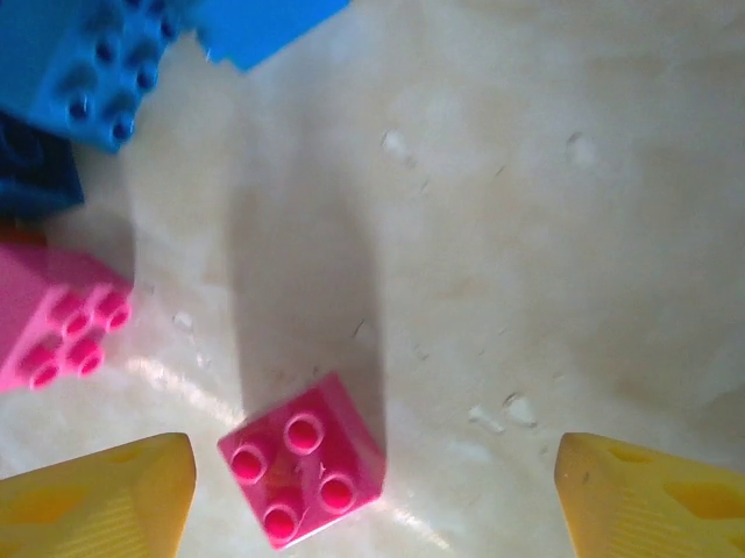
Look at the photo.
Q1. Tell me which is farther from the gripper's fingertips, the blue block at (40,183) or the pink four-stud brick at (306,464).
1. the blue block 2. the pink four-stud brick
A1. 1. the blue block

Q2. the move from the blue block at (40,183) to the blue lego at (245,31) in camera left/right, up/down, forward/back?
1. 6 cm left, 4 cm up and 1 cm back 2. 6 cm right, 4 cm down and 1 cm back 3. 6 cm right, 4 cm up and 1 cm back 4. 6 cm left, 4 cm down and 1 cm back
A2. 3. 6 cm right, 4 cm up and 1 cm back

